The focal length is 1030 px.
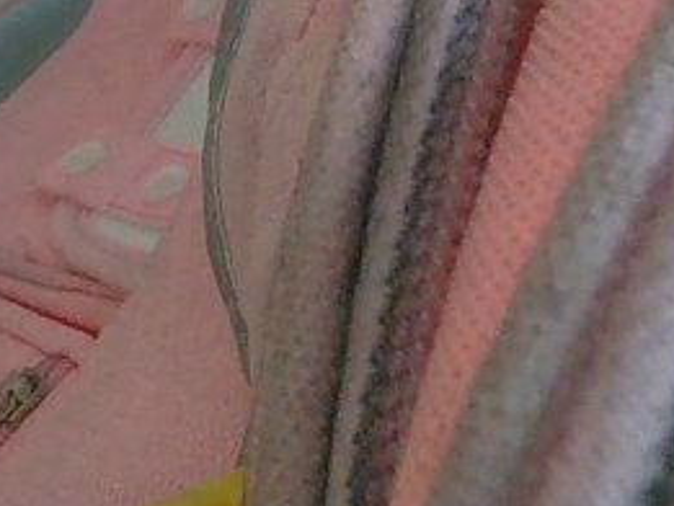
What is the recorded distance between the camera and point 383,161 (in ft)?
0.242

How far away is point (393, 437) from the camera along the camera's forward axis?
0.069 metres

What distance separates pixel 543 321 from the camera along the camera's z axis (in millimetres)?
62

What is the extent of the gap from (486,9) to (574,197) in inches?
0.72

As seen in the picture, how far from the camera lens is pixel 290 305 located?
0.241 feet

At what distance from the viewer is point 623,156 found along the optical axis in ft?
0.203

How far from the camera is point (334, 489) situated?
71mm

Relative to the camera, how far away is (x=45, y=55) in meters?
0.391

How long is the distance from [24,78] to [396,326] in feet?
1.134

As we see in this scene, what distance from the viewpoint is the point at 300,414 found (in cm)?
7.3

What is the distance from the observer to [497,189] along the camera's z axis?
0.230 feet

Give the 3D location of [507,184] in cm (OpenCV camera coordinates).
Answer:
(1.2, -0.5, 7.0)

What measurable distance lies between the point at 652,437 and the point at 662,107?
0.064ft

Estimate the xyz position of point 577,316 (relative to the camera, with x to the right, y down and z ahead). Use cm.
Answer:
(1.4, 0.4, 6.2)

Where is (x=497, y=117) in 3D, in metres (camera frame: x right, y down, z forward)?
(0.012, -0.010, 0.073)
